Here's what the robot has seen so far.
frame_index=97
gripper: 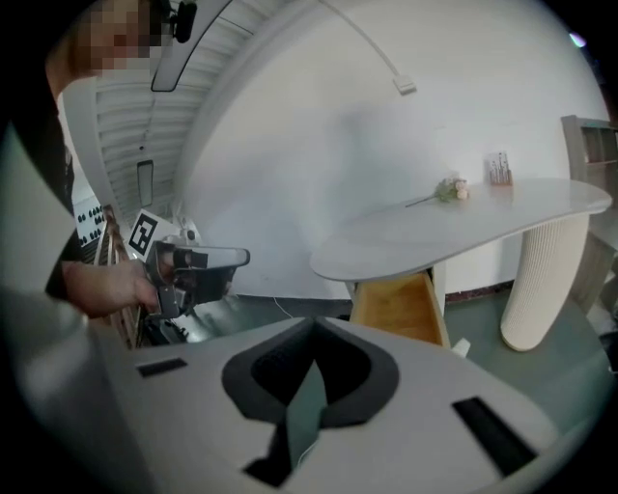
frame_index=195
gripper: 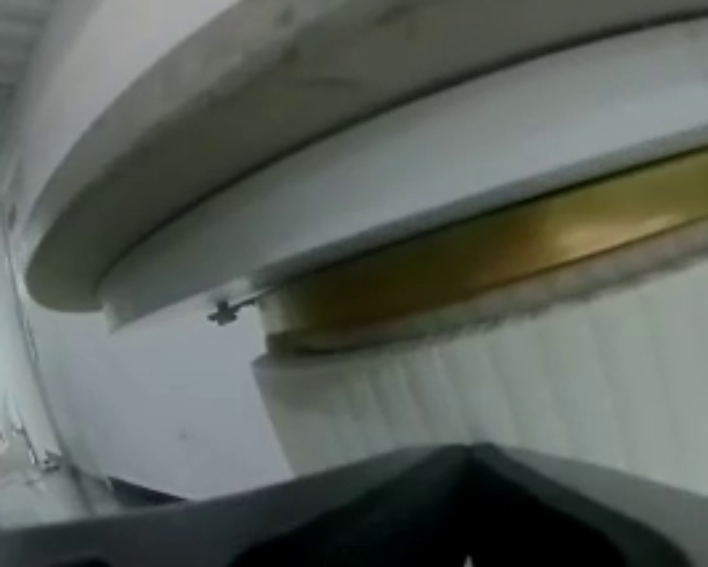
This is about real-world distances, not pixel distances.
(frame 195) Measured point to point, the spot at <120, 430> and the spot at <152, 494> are 0.327 meters apart.
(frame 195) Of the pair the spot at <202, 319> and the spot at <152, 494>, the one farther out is the spot at <152, 494>.
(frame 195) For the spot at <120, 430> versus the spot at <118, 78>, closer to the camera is the spot at <118, 78>.
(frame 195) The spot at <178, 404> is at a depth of 1.392 meters.
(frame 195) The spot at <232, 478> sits 1.310 meters from the camera.
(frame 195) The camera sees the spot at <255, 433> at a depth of 1.159 meters.
